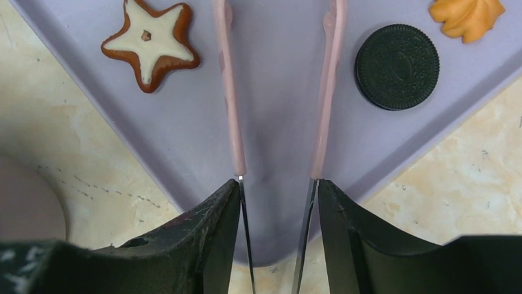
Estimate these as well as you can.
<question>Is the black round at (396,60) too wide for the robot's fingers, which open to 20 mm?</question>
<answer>Yes.</answer>
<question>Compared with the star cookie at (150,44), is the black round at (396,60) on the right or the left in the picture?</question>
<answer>Right.</answer>
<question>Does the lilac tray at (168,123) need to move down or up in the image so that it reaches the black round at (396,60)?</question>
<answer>Up.</answer>
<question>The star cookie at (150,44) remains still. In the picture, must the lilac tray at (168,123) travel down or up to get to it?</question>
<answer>Up.</answer>
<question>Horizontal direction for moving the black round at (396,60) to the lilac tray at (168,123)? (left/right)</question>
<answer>Left.</answer>
